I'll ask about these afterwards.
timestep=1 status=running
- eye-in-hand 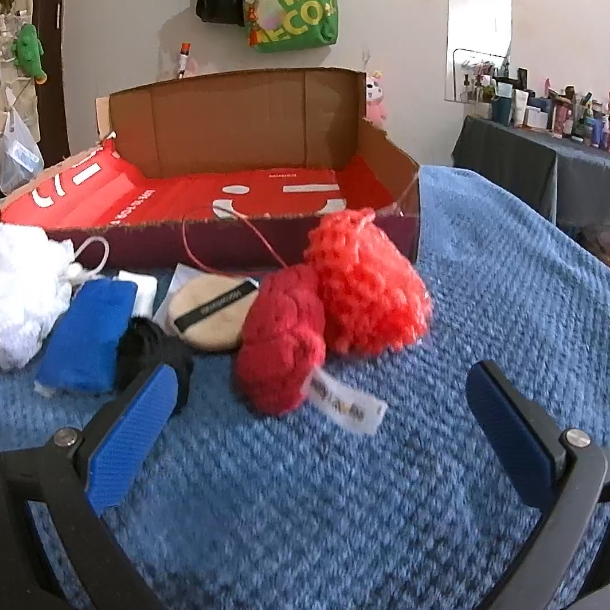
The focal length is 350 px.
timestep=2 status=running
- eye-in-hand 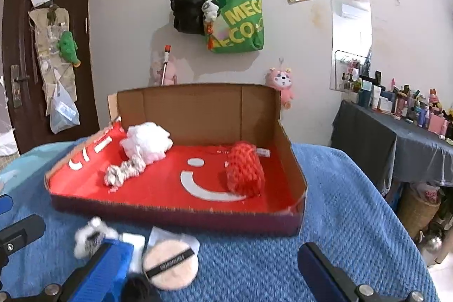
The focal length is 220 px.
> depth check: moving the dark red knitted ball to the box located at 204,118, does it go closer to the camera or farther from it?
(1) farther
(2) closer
1
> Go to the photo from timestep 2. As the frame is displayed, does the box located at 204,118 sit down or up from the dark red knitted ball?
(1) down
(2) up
2
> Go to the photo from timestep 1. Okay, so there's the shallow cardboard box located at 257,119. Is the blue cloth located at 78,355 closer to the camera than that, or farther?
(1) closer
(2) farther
1
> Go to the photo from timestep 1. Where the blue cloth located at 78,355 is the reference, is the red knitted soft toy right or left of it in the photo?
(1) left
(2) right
2
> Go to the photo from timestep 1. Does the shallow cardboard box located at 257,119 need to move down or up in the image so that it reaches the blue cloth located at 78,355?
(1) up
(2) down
2
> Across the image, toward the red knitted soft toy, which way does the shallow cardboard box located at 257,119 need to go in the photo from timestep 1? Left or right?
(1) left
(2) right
2
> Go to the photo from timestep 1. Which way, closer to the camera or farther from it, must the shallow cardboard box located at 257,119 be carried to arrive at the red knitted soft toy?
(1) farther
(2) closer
2
